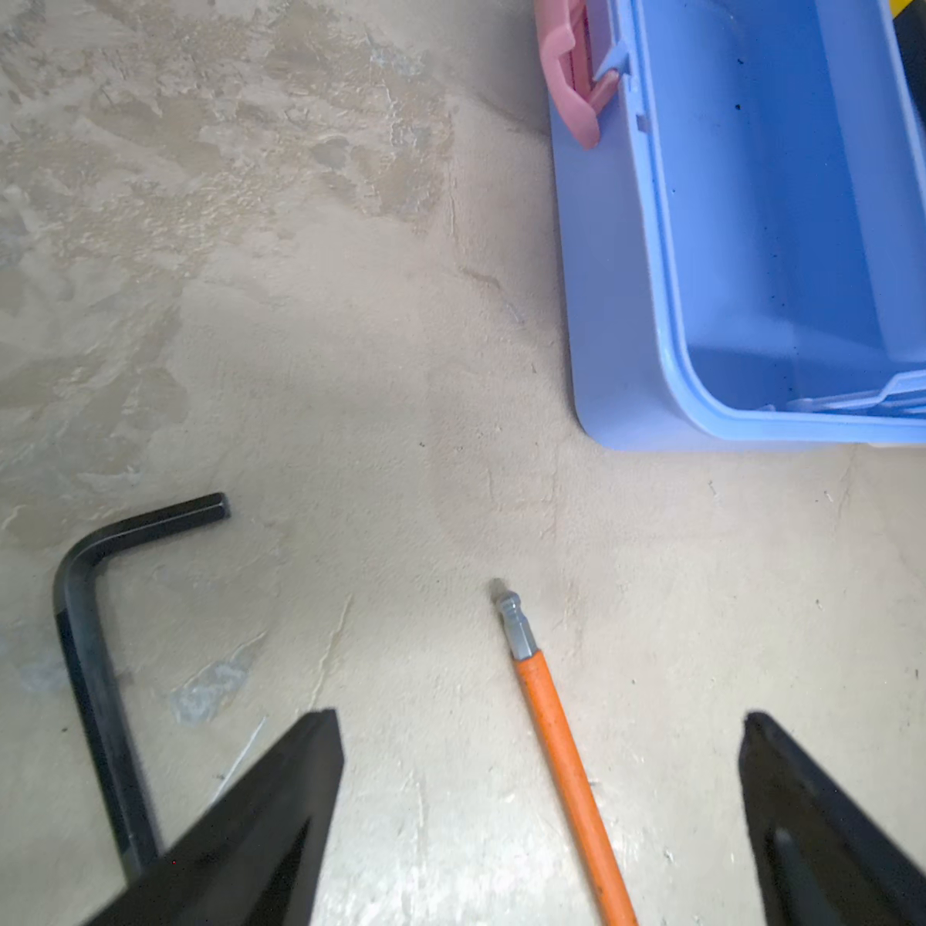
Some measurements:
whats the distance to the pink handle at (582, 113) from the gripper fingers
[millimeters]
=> It's 180 millimeters.
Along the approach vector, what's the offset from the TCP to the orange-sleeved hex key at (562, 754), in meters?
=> I'd say 0.055 meters.
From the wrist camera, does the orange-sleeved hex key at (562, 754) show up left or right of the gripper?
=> My answer: right.
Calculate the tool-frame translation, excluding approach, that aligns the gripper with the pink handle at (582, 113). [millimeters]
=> You'd move 19 millimeters right and 103 millimeters up.
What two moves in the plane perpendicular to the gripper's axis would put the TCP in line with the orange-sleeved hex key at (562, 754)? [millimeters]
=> Move 11 millimeters right and 83 millimeters down.
